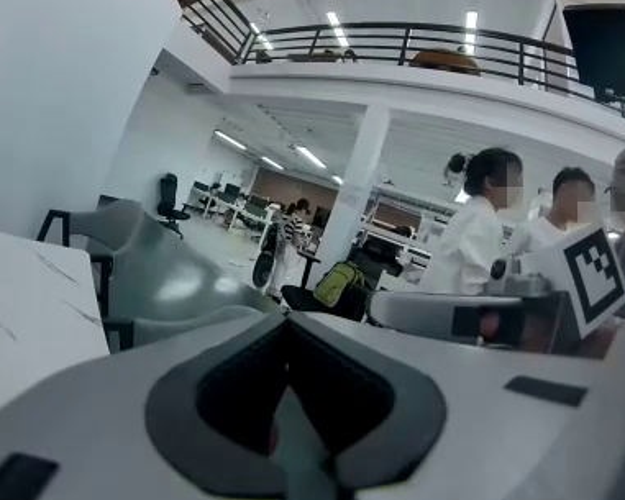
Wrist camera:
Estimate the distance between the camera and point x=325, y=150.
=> The camera depth at point x=325, y=150 is 4.84 m.
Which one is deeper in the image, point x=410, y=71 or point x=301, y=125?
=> For point x=301, y=125 versus point x=410, y=71, the deeper object is point x=301, y=125.
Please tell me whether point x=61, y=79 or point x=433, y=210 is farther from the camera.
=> Of point x=61, y=79 and point x=433, y=210, the one with the larger depth is point x=433, y=210.
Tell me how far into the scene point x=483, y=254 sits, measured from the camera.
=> The estimated depth of point x=483, y=254 from the camera is 0.85 m.
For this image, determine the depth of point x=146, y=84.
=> Seen from the camera, point x=146, y=84 lies at a depth of 2.95 m.
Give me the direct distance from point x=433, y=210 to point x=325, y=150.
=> Straight-line distance, point x=433, y=210 to point x=325, y=150: 3.15 m.
